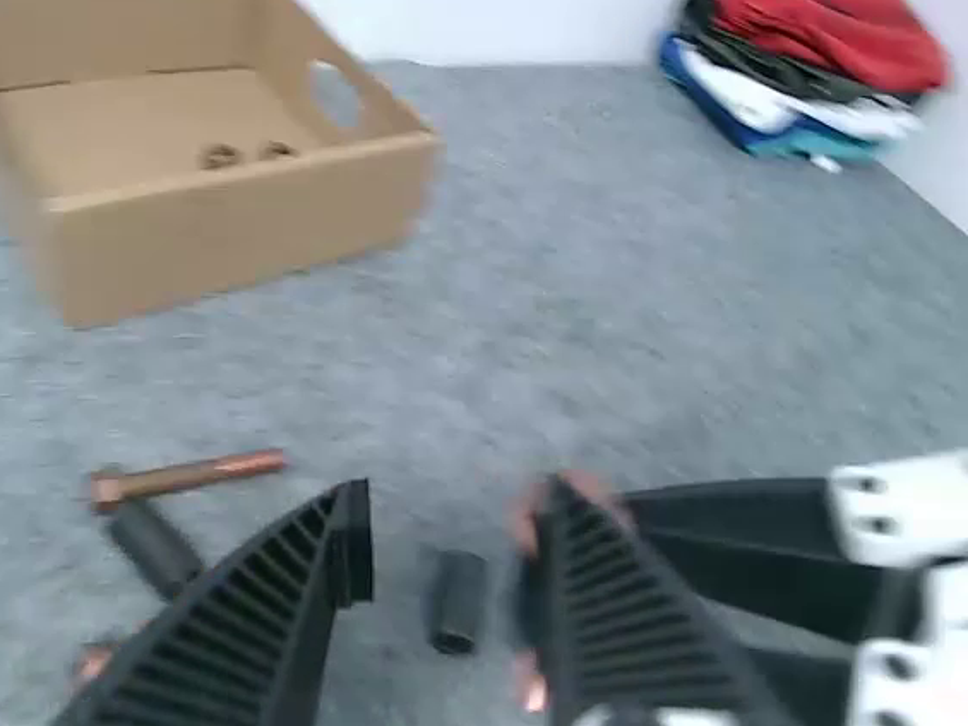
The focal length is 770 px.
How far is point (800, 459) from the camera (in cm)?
40.0
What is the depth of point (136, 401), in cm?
32.0
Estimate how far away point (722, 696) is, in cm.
8.7
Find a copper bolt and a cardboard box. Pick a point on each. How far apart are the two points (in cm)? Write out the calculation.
Copper bolt: at (113, 485), depth ≈ 27.6 cm
Cardboard box: at (98, 81), depth ≈ 45.2 cm
Offset across the image ≈ 22.4 cm
Depth offset = 45.2 - 27.6 = 17.6 cm
Distance = √(offset across the image² + depth offset²) = √(22.4² + 17.6²) = 28.5 cm
